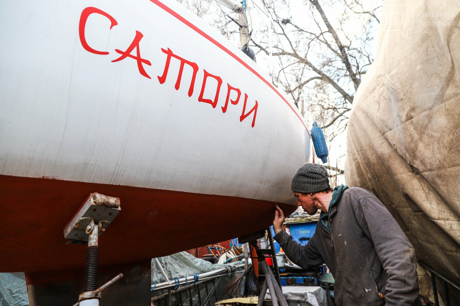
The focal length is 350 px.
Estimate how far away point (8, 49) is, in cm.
115.2
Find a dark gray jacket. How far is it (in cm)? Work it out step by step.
Location: (361, 253)
Edges: (318, 223), (417, 294)
Span in the image = √((417 − 318)² + (294 − 223)²) = 122 px
Real span ≈ 64.6 cm
Distance from the camera = focal length × real span ÷ span in the image = 350 × 64.6 ÷ 122 = 185.3 cm
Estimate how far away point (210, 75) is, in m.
1.64
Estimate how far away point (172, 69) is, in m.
1.49
